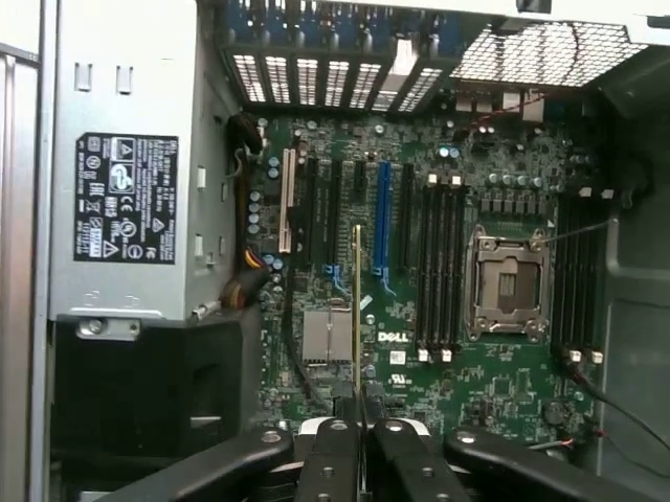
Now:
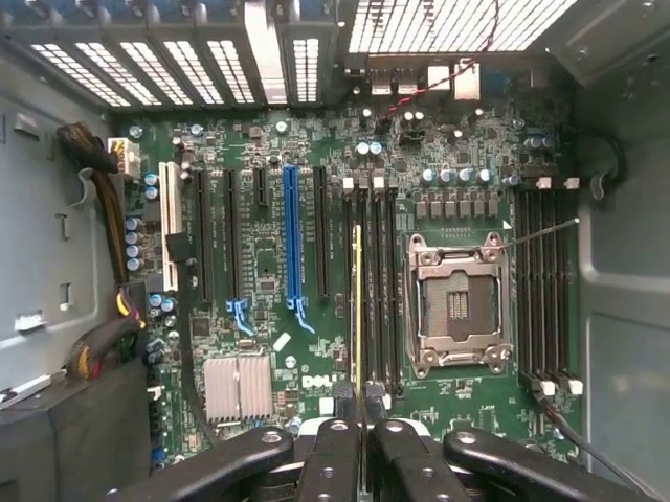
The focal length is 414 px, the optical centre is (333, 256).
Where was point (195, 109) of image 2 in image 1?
[312, 108]
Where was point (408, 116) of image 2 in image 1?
[482, 130]
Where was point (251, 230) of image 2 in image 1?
[348, 210]
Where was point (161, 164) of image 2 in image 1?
[285, 150]
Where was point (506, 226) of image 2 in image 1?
[549, 224]
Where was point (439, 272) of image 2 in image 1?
[495, 256]
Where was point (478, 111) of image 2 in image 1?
[537, 130]
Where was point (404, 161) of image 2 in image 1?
[473, 165]
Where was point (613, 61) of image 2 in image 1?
[653, 102]
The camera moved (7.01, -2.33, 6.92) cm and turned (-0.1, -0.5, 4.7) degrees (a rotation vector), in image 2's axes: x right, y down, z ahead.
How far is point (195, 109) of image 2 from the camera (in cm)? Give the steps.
In image 1: (312, 108)
Lens distortion: small
Corrected for the turn = (312, 108) rotated by (0.1, 0.5, -4.7) degrees = (304, 109)
Disparity in x = 304 - 195 = 109 px
Pixels from centre = 304 - 333 = -29 px
Depth = (focal length * move right - pixels from centre * move ahead) / disparity = (414 * 7.01 - (-29) * 6.92) / 109 = (2902.14 - (-200.68)) / 109 = 3102.82 / 109 = 28.5 cm
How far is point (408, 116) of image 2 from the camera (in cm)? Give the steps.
In image 1: (482, 130)
Lens distortion: small
Corrected for the turn = (482, 130) rotated by (0.1, 0.5, -4.7) degrees = (475, 117)
Disparity in x = 475 - 408 = 67 px
Pixels from centre = 475 - 333 = 142 px
Depth = (focal length * move right - pixels from centre * move ahead) / disparity = (414 * 7.01 - 142 * 6.92) / 67 = (2902.14 - 982.64) / 67 = 1919.5 / 67 = 28.6 cm
